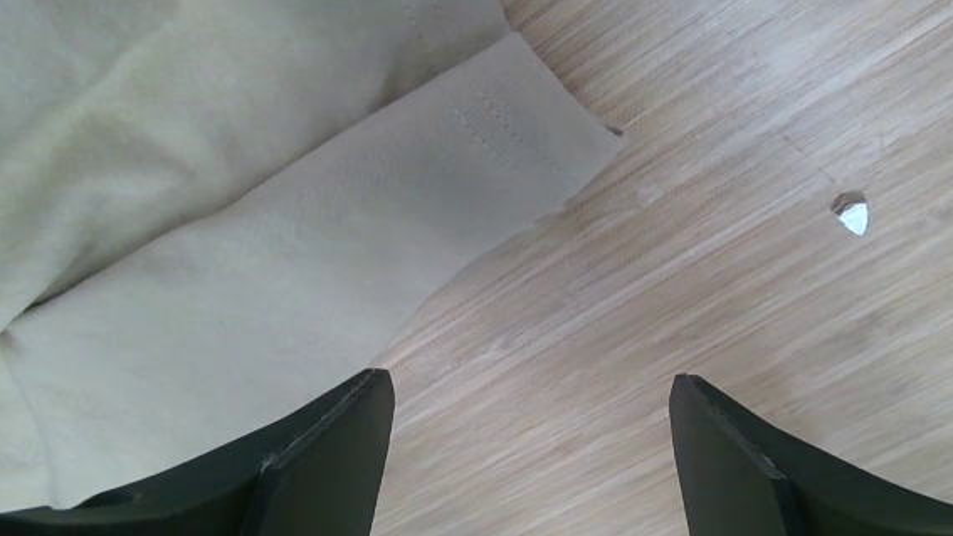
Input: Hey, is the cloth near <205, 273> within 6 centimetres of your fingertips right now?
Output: no
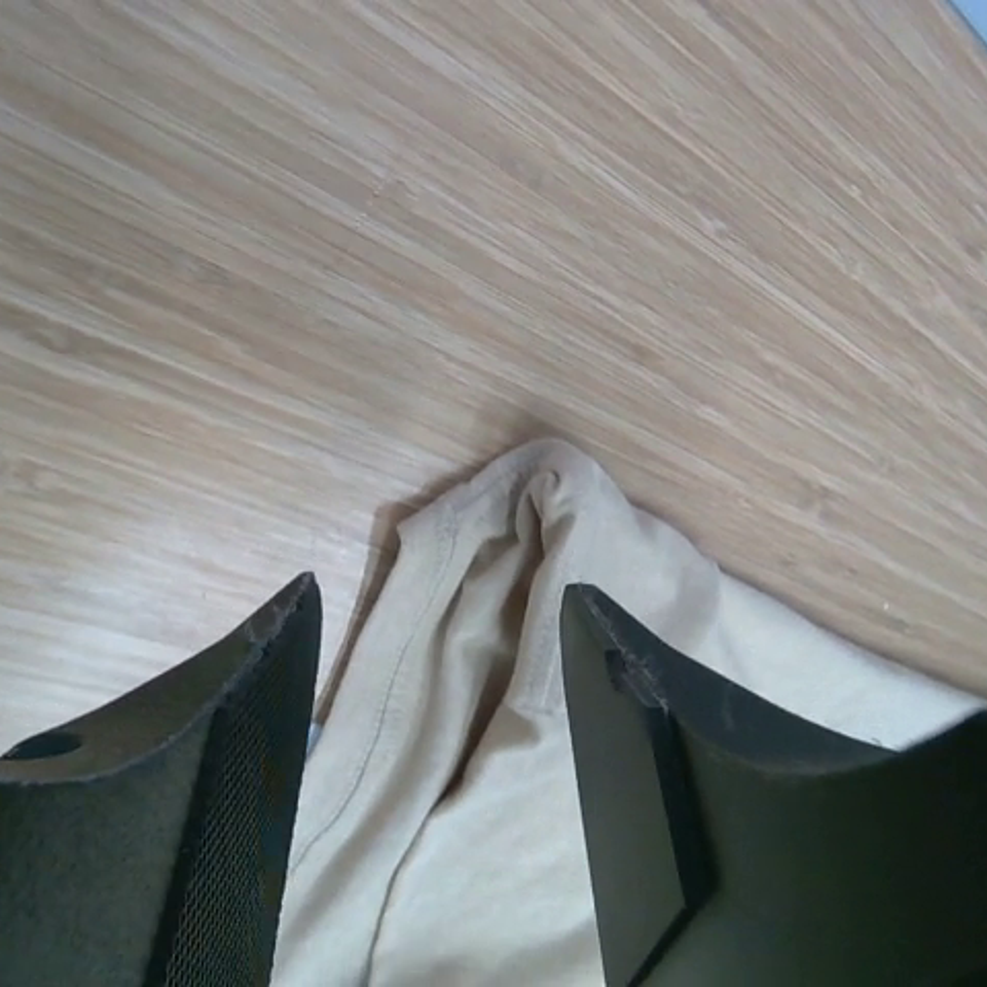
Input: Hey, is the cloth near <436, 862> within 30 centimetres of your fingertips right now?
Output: yes
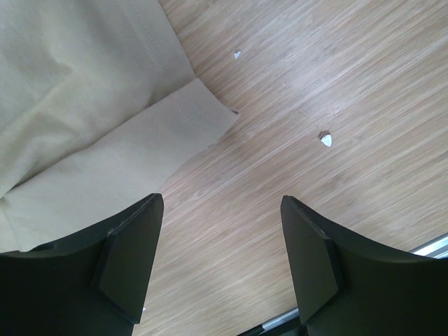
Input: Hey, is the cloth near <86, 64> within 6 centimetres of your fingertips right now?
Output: no
